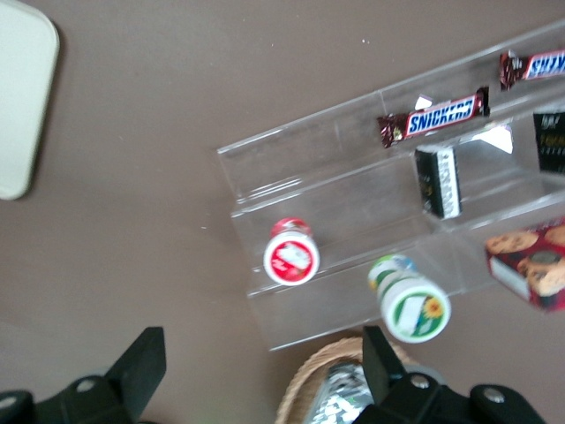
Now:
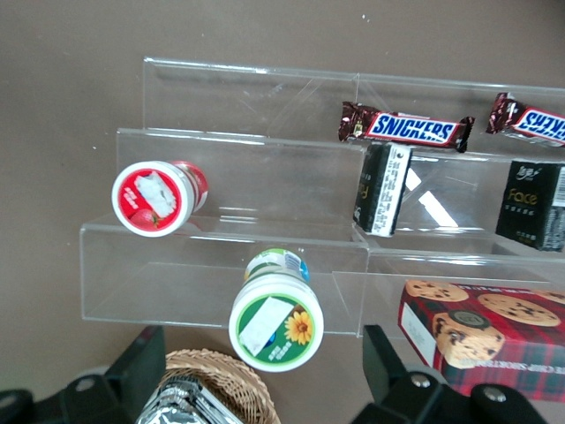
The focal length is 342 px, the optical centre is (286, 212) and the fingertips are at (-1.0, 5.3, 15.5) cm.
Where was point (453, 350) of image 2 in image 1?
[540, 285]
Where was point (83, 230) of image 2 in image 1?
[251, 295]
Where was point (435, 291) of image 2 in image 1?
[510, 243]
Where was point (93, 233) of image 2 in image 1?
[258, 295]
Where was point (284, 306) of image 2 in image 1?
[418, 299]
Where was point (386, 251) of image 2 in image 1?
[462, 226]
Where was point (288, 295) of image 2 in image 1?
[418, 292]
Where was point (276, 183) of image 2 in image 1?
[356, 204]
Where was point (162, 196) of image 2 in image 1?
[298, 256]
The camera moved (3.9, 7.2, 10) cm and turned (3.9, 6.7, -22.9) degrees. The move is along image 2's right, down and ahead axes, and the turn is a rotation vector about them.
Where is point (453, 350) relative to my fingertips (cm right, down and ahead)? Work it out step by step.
Match in image 1: (540, 285)
Lens distortion: small
Without the rotation = (540, 285) rotated by (-3.9, -6.7, 22.9) degrees = (440, 385)
Disparity in y = 385 - 350 = 35 px
Pixels from centre = 385 - 212 = 173 px
Depth = (focal length * move down - pixels from centre * move ahead) / disparity = (342 * 7.2 - 173 * 10) / 35 = (2462.4 - 1730) / 35 = 732.4 / 35 = 20.9 cm
Right of the camera = (x - centre x) * depth / focal length = (453 - 286) * 20.9 / 342 = 10.2 cm
Down from the camera = (y - centre y) * depth / focal length = (350 - 212) * 20.9 / 342 = 8.4 cm
Offset = (right, down, depth) - fingertips = (10.2, 8.4, 20.9) - (-1.0, 5.3, 15.5) = (11.2, 3.1, 5.4) cm
Between the fingers? no
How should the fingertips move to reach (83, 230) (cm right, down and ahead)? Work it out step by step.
Match in image 1: (251, 295)
Lens distortion: small
Without the rotation = (251, 295) rotated by (-3.9, -6.7, 22.9) degrees = (174, 293)
Disparity in x = 174 - 83 = 91 px
Pixels from centre = 174 - 286 = -112 px
Depth = (focal length * move right - pixels from centre * move ahead) / disparity = (342 * 3.9 - (-112) * 10) / 91 = (1333.8 - (-1120)) / 91 = 2453.8 / 91 = 27.0 cm
Right of the camera: about -16.3 cm
Down from the camera: about 1.5 cm
Offset = (right, down, depth) - fingertips = (-16.3, 1.5, 27.0) - (-1.0, 5.3, 15.5) = (-15.3, -3.8, 11.5) cm
Between the fingers? no
